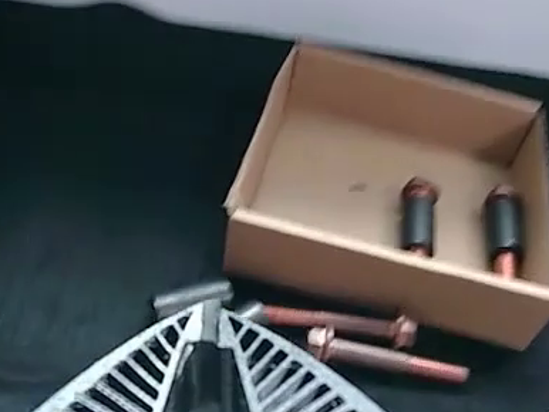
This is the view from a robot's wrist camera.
**Measure how far pixel (3, 165) and pixel (387, 212) are from each other. Give it in centimetres.**
19.0 centimetres

**Would you say pixel (222, 57) sits under 30 centimetres away from the camera?**
no

**How far off is pixel (381, 387) from whoever took this picture in centimetres?**
27.2 centimetres

**Which is the far one, pixel (3, 165) or pixel (514, 37)?**
pixel (514, 37)

**How far are pixel (302, 213) and pixel (41, 22) from each other in centimetres?**
20.3 centimetres

